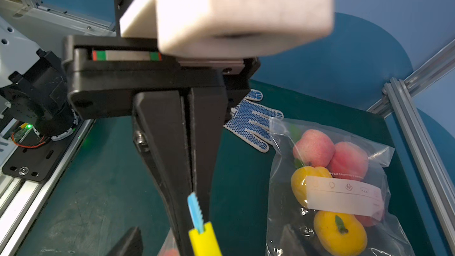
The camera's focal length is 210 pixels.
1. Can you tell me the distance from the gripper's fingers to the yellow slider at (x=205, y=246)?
0.8 centimetres
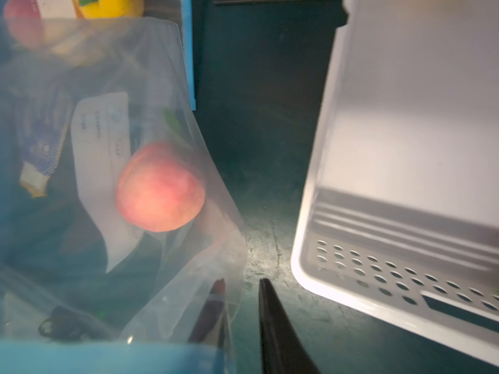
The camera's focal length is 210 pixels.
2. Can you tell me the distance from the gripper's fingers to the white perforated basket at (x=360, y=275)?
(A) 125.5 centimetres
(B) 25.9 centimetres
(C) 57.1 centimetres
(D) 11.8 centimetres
D
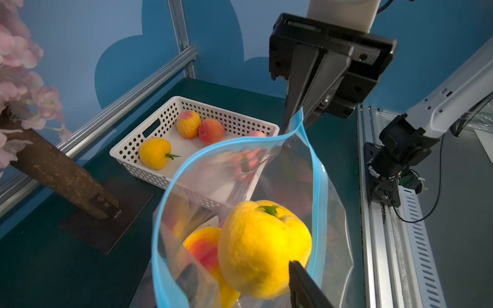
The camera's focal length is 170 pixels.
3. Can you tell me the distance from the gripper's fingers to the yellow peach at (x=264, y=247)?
1.6 centimetres
